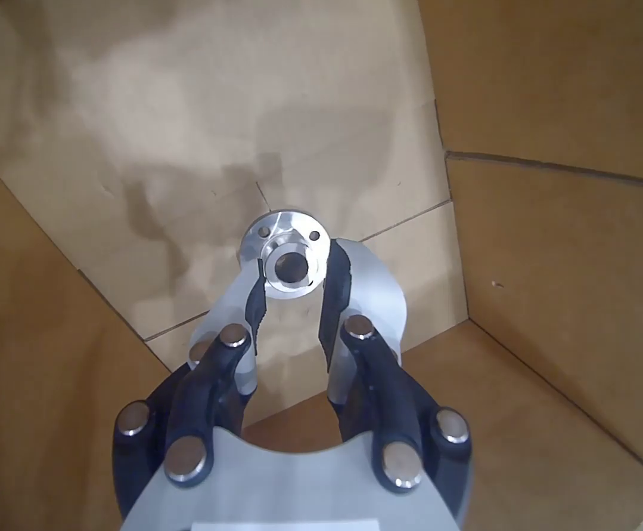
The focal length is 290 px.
Between pixel <82, 344> and pixel <82, 474>, the nearer to the camera turns out to be pixel <82, 474>.
In this photo, of pixel <373, 428> and pixel <40, 271>, the more distant one is pixel <40, 271>.
Looking at pixel <150, 471> and pixel <517, 293>, the camera sits closer to pixel <150, 471>.
The distance between the camera and pixel <232, 227> comes out to 15.8 centimetres.
distance from pixel <82, 474> to pixel <517, 293> is roughly 23.3 centimetres
The actual distance between pixel <373, 428> and pixel <232, 227> is close to 12.7 centimetres.
Between pixel <40, 271> and pixel <82, 344>, the distance is 3.8 centimetres.
